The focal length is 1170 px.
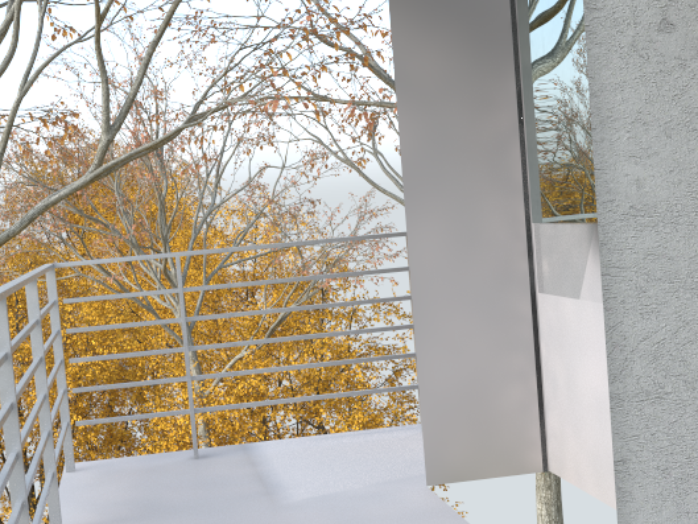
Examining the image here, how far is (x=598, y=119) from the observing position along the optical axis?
8.63 feet

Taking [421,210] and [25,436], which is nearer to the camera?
[25,436]

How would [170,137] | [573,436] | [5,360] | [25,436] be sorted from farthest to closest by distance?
[170,137] > [573,436] > [25,436] > [5,360]

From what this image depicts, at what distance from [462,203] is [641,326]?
184cm

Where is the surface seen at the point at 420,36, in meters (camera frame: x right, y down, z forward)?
(0.26, -0.84, 4.40)

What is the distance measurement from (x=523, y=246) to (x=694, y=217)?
5.98 ft

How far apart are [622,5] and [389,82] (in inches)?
666

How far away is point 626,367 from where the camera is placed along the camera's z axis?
266 cm

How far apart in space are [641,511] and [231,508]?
2022 mm

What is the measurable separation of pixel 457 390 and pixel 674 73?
6.72ft

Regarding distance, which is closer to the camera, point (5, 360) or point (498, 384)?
point (5, 360)

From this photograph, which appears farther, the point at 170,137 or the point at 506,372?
the point at 170,137

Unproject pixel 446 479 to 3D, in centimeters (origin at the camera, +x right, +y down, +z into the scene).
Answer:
(37, 83, 447)

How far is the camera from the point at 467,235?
4.46m

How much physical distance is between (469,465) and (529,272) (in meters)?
0.77

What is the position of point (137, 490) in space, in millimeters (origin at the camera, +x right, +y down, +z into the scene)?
(-868, 939, 4753)

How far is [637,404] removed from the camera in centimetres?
267

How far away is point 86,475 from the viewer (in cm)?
511

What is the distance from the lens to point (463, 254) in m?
4.46

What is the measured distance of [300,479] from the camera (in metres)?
4.72

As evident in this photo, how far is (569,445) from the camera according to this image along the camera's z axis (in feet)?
14.2

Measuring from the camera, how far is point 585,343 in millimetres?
4086

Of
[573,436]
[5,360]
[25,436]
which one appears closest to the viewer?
[5,360]
